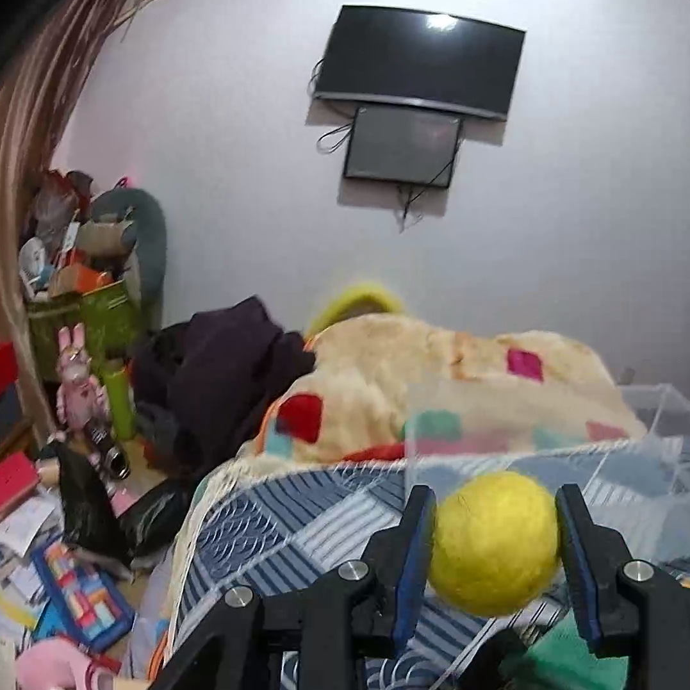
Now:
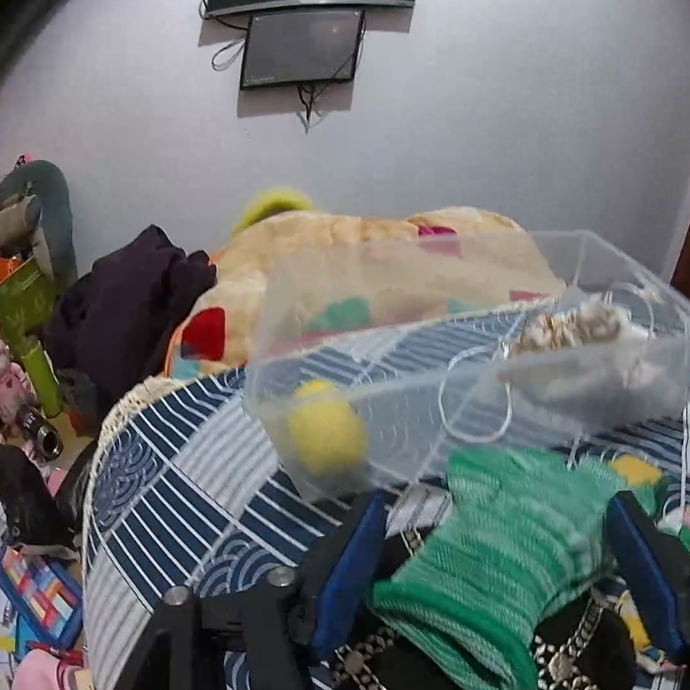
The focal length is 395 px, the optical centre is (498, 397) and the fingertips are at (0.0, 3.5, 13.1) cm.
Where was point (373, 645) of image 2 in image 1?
out of view
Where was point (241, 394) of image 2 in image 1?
[363, 491]
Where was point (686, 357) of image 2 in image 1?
out of view
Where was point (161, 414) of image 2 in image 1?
[280, 492]
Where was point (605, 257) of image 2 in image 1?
[681, 410]
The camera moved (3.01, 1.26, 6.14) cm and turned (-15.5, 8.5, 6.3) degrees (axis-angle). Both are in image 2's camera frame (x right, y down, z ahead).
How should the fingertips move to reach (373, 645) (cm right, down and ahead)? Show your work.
Same point in image 1: out of view, so can't triangulate
Depth by eye ≈ 11.4 cm
Right of the camera ≈ -4.4 cm
Down from the camera ≈ 8.7 cm
Offset = (right, down, depth) - fingertips = (-4.4, 8.7, 11.4) - (0.0, 3.5, 13.1) = (-4.4, 5.2, -1.7) cm
Between the fingers? no
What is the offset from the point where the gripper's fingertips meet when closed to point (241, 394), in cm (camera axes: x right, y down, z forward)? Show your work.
Same point in image 1: (363, 491)
Lens distortion: too large to triangulate
Depth by eye ≈ 23.7 cm
Right of the camera ≈ -18.2 cm
Down from the camera ≈ -0.2 cm
Offset = (right, down, depth) - fingertips = (-18.2, -0.2, 23.7) - (0.0, 3.5, 13.1) = (-18.2, -3.7, 10.6) cm
Between the fingers? no
